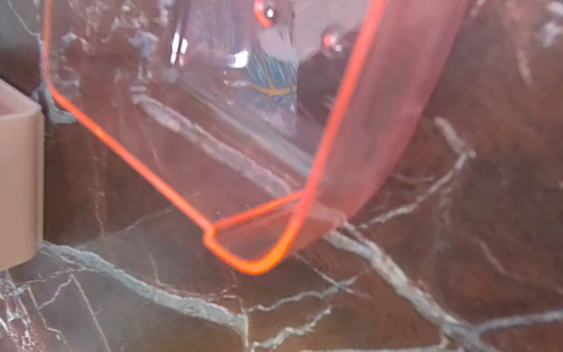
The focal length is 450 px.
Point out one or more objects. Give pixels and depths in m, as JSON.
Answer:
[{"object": "loose red tray", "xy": [259, 53], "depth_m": 0.097}]

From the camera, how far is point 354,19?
3.32 inches

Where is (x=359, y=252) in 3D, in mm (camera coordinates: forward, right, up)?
(91, 16, -15)

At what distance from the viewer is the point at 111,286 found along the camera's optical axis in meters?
0.145

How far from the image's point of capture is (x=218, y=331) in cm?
12.0

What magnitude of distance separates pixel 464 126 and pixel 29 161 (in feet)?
0.413

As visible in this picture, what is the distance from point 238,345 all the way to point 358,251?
0.151 ft

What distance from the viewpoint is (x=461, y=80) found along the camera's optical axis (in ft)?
0.248

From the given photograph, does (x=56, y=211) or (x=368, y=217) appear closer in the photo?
(x=368, y=217)

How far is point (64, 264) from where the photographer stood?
6.22 inches

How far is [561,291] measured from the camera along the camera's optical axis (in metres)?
0.071

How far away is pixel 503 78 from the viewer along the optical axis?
7.2cm

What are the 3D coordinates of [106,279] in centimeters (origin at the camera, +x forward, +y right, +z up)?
(14.5, -5.6, -3.2)

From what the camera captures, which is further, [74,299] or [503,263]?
[74,299]

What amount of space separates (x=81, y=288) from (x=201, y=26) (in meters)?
0.098

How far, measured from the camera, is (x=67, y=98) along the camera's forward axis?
13.7 centimetres

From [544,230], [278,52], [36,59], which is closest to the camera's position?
[544,230]

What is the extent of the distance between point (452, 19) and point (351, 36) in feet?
0.064
